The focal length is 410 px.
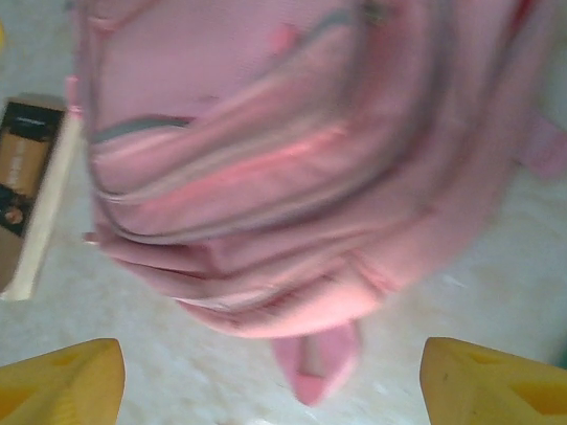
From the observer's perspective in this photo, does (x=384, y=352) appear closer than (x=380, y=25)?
No

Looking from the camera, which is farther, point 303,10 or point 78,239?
point 78,239

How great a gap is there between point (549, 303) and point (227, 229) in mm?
178

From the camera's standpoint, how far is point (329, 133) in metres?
0.203

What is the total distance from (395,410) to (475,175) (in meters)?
0.144

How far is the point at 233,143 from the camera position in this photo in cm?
23.1

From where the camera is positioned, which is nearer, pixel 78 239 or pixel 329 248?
pixel 329 248

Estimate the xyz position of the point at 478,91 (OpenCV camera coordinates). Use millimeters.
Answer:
(98, -61, 207)

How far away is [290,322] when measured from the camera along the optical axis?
0.753 ft

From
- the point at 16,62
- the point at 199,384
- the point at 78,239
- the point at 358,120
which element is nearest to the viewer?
the point at 358,120

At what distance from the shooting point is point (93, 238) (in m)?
0.311

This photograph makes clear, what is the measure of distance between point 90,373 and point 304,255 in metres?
0.151

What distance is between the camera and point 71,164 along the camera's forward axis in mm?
428

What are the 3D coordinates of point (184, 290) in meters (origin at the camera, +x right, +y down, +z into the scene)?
(-0.058, 0.046, 0.241)

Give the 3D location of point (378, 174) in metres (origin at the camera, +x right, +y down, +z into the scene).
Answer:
(0.048, -0.020, 0.212)

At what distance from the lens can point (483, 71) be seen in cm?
20.8

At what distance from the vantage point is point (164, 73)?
283 millimetres

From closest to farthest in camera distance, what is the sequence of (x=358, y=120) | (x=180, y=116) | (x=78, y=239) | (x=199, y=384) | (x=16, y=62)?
(x=358, y=120) < (x=180, y=116) < (x=199, y=384) < (x=78, y=239) < (x=16, y=62)

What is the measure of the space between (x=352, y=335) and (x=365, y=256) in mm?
76

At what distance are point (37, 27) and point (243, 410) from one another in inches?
20.32

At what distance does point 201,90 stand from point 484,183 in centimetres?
17.1

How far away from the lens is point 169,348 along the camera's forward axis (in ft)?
1.089

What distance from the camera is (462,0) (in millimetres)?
212
